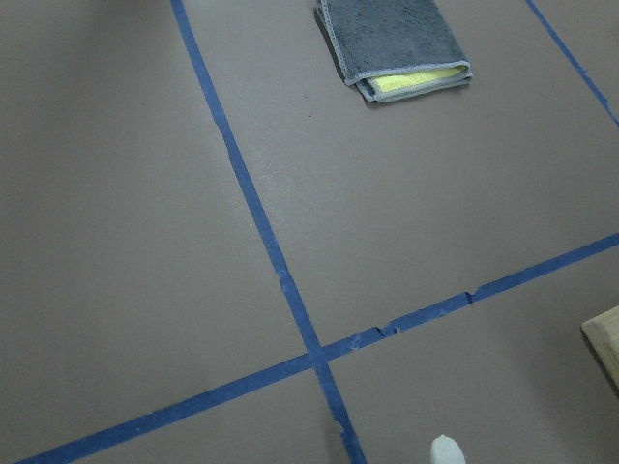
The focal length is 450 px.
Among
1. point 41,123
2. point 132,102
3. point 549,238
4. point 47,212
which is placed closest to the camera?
point 47,212

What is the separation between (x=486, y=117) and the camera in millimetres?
418

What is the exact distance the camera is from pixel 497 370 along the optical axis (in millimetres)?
315

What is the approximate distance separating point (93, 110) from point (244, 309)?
7.46 inches

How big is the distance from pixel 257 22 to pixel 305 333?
285 millimetres

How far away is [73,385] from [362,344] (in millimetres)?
177

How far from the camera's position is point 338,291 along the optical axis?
31.5 cm

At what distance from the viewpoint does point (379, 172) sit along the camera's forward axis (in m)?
0.366

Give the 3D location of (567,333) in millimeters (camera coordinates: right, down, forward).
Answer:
(194, 74, 339)

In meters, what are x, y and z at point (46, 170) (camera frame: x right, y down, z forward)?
(-0.181, -0.044, 0.308)

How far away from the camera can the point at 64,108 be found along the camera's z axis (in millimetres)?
332

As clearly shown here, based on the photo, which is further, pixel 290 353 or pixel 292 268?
pixel 292 268

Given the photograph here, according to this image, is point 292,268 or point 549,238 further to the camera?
point 549,238

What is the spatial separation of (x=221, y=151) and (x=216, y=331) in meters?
0.138

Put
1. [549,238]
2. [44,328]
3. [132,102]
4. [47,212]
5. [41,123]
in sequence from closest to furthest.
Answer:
[44,328]
[47,212]
[41,123]
[132,102]
[549,238]

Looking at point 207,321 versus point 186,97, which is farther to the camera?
point 186,97

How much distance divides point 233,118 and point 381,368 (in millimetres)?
220

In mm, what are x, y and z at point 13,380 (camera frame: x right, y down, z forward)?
(-167, 82, 252)

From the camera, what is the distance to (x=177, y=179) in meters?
0.326

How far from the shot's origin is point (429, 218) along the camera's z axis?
0.357 meters

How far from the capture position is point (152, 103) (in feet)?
1.144

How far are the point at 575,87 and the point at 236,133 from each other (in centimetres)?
35.8

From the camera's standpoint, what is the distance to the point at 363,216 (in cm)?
34.5
